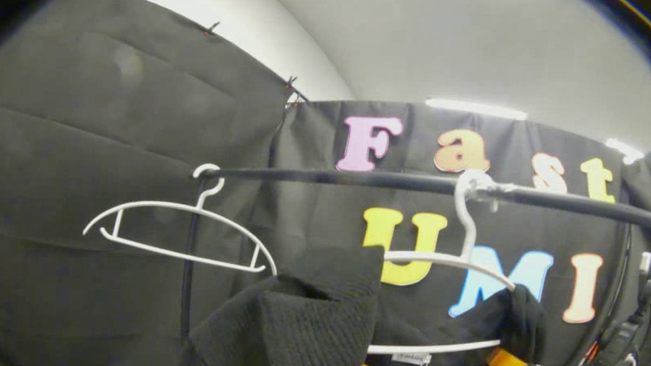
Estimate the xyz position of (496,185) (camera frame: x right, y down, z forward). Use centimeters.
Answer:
(15.5, -0.4, 19.7)

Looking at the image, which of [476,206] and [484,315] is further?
[476,206]

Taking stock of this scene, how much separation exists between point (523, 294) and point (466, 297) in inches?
25.47

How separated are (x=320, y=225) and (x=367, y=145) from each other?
438 mm

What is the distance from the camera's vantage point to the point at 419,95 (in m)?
2.446

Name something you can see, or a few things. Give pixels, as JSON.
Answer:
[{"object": "black ribbed knit garment", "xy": [316, 332]}]

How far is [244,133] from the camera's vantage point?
1171mm

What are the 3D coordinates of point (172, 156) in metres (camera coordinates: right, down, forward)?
(-0.579, -0.136, 0.859)

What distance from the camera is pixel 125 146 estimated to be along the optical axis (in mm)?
692

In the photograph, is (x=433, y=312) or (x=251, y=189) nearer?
(x=433, y=312)

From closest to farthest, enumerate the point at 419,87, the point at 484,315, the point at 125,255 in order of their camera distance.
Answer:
1. the point at 484,315
2. the point at 125,255
3. the point at 419,87

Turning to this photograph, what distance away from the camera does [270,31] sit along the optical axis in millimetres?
1541

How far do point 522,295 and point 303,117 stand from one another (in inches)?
49.06

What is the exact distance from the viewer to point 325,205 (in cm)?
104.2

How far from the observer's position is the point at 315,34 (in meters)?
1.991

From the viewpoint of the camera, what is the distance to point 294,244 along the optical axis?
3.329ft

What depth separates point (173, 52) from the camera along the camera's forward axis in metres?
0.836

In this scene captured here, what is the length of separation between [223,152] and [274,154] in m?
0.275
